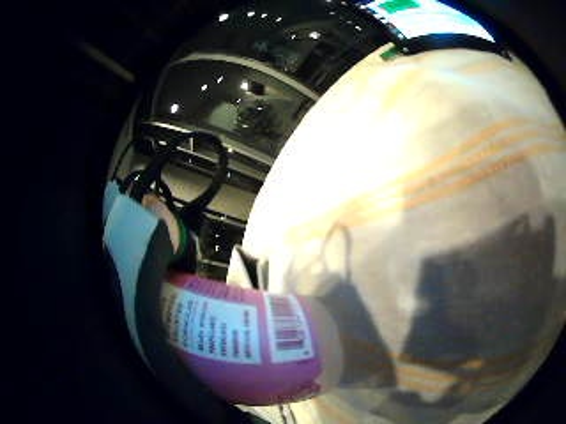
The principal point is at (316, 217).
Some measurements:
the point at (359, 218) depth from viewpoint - 0.068 metres
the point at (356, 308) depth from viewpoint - 0.052 metres
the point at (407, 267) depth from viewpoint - 0.042 metres
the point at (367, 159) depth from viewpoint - 0.076 metres
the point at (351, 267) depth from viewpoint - 0.063 metres
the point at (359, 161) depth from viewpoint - 0.080 metres
